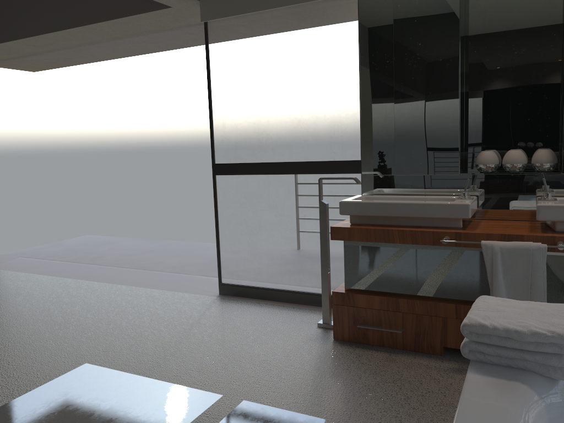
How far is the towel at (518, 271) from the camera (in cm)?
242.7
